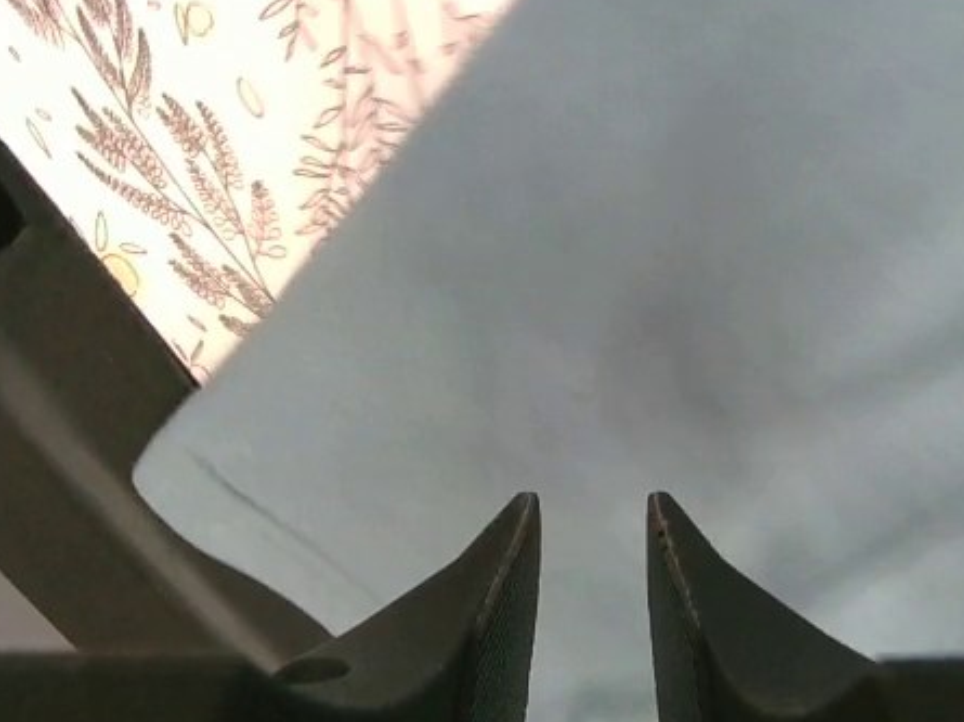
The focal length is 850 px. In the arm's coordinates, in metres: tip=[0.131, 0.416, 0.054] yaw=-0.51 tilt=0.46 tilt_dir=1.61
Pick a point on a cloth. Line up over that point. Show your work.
Cloth: at (850, 209)
Where the gripper would land: (638, 412)
Gap right in the picture ≈ 0.037 m
Gap up in the picture ≈ 0.047 m
Picture right, in the arm's axes = (cos(yaw), sin(yaw)) = (cos(-0.51), sin(-0.51)) = (0.873, -0.488)
Picture up, in the arm's axes = (-sin(yaw), cos(yaw)) = (0.488, 0.873)
Move = gap right × picture right + gap up × picture up = 0.037 × (0.873, -0.488) + 0.047 × (0.488, 0.873) = (0.055, 0.023) m
New position = tip + move = (0.131, 0.416) + (0.055, 0.023) = (0.186, 0.439) m
Length of the move = √(0.055² + 0.023²) = 0.060 m
Lined up before the move (within 0.02 m)? 0.060 ≥ 0.02, so no
